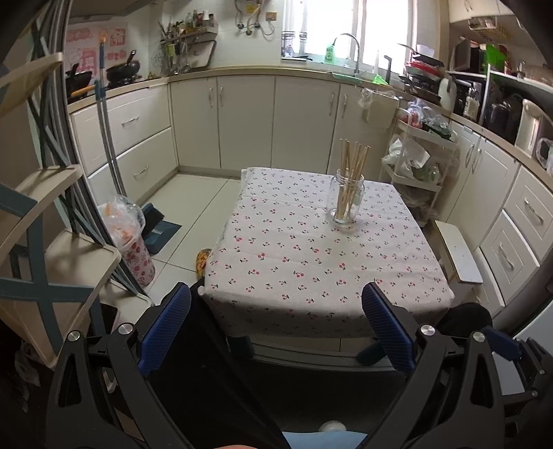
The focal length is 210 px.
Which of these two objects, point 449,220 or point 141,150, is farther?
point 141,150

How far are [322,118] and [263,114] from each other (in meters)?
0.359

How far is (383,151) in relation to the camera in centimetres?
112.4

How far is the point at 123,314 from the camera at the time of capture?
0.360m

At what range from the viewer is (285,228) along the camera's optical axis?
483 mm

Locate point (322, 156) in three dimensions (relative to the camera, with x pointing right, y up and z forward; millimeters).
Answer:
(304, 432, 1282)

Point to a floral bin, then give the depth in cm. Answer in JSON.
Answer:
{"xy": [134, 249], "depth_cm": 68.0}

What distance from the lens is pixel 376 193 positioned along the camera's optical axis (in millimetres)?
635

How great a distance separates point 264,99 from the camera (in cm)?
111.8

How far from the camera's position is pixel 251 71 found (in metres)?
1.011

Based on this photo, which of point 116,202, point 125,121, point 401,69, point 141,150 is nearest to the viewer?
point 116,202

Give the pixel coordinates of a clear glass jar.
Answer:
(345, 202)

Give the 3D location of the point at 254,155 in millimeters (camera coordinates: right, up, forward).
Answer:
(-140, 465, 1377)

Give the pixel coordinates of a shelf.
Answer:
(51, 242)

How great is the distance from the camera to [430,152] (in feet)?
2.991

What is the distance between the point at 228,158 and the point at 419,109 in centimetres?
125.5

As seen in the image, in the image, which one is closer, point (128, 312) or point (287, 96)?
point (128, 312)

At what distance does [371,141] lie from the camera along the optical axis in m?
1.119

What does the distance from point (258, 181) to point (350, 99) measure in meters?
0.833

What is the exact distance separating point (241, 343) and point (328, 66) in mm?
1849

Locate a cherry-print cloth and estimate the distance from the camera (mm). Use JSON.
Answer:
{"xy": [311, 263], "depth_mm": 406}
